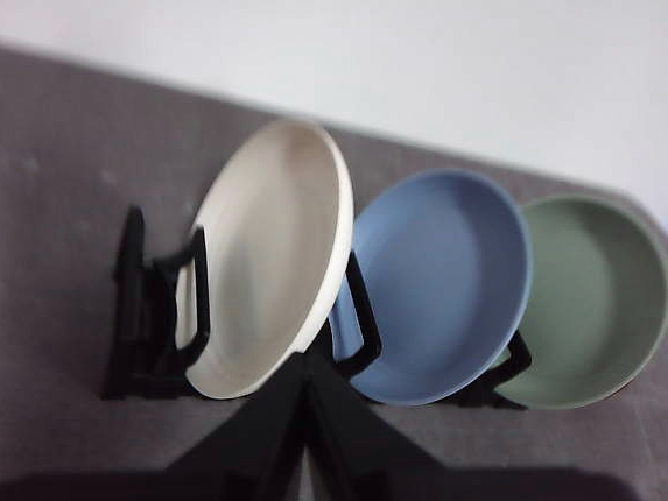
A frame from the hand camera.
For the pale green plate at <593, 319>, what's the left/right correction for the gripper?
right by 25.6 centimetres
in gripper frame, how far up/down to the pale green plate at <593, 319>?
down by 14.2 centimetres
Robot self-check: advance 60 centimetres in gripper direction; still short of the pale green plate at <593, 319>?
no
